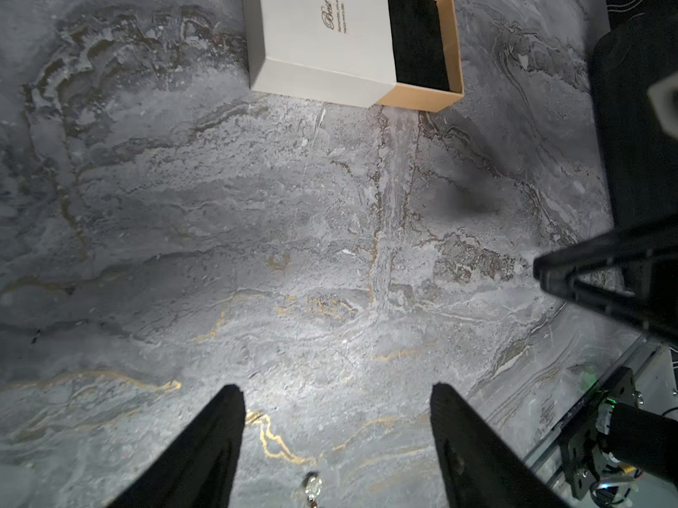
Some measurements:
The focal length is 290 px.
(1) The tiny silvery earring at column 313, row 487 left of the gripper? Return a boolean.
Solution: True
